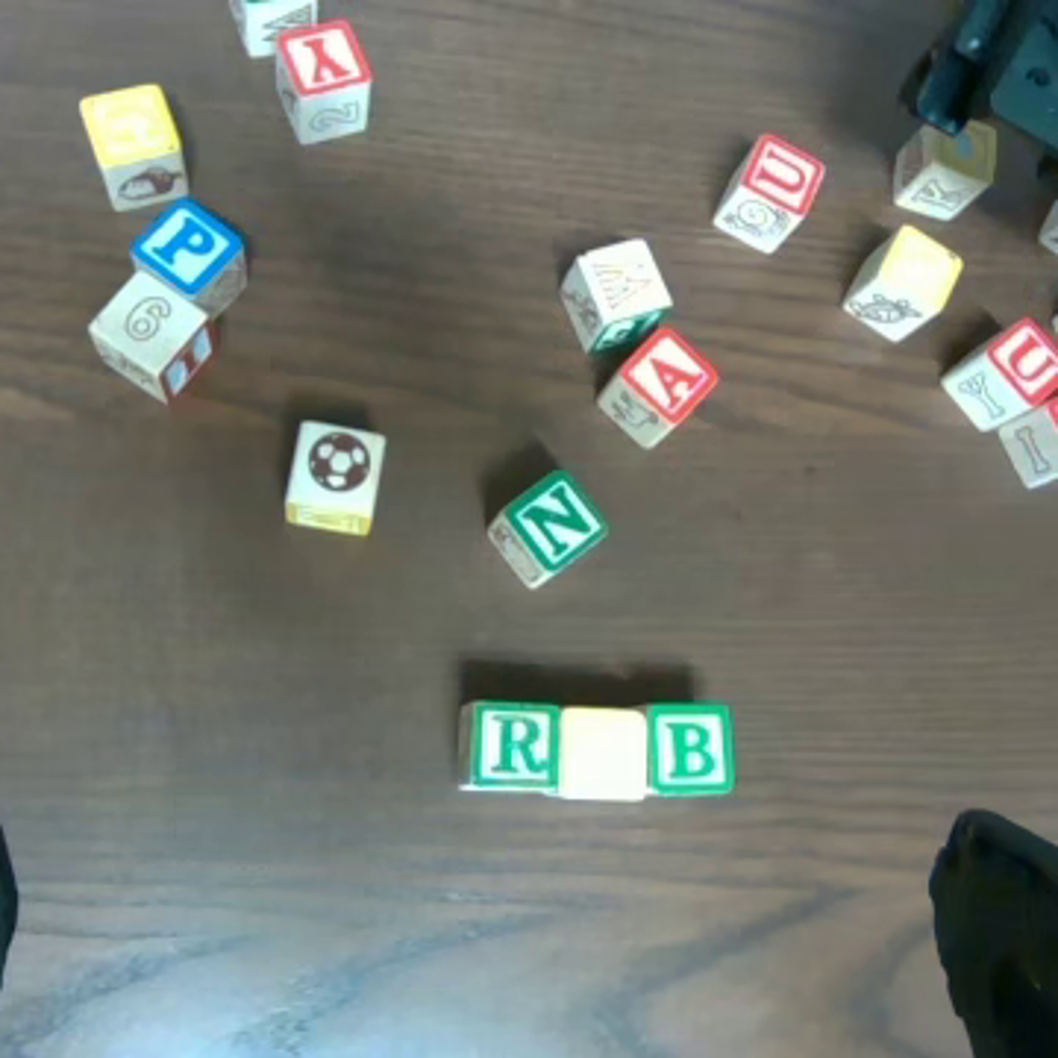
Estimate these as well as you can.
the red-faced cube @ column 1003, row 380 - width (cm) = 3.0
